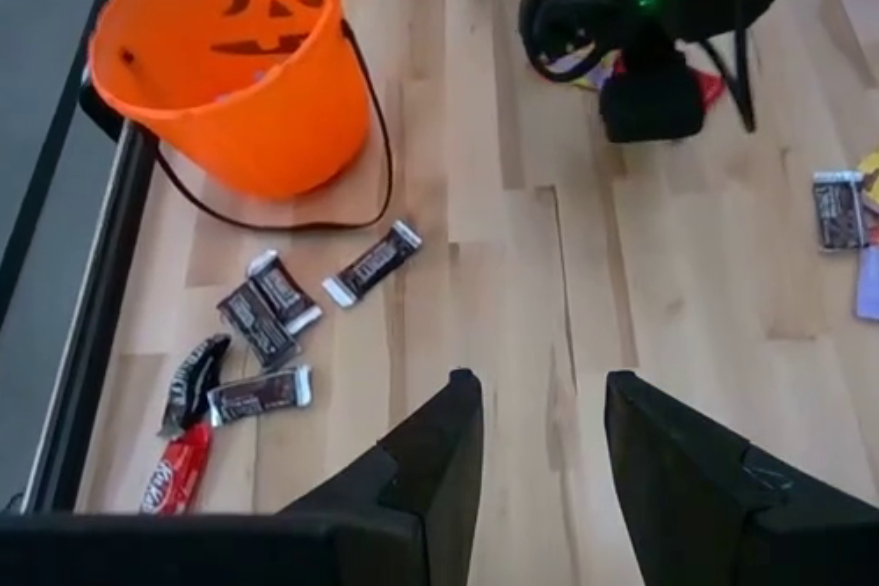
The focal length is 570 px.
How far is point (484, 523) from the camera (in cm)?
36.5
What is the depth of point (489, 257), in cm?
43.9
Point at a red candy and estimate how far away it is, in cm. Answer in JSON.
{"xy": [174, 481], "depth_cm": 38.5}
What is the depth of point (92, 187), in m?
1.659
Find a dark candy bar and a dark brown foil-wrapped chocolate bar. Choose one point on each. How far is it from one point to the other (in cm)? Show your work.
Dark candy bar: pixel (245, 308), depth ≈ 43.6 cm
Dark brown foil-wrapped chocolate bar: pixel (401, 243), depth ≈ 44.6 cm
Gap across the image ≈ 12.9 cm
Depth gap = 44.6 − 43.6 = 1.0 cm
Total distance = √(gap across the image² + depth gap²) = √(12.9² + 1.0²) = 12.9 cm
